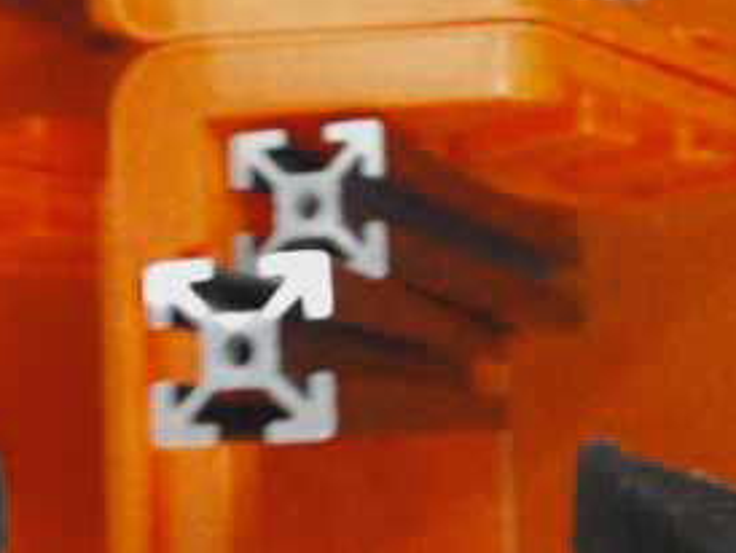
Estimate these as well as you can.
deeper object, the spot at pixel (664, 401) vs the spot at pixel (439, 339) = spot at pixel (664, 401)
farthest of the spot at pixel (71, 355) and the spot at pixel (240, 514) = spot at pixel (71, 355)
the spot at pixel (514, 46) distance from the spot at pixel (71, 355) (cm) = 17.1
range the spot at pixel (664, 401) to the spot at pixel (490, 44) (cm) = 14.2
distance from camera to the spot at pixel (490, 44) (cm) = 23.3
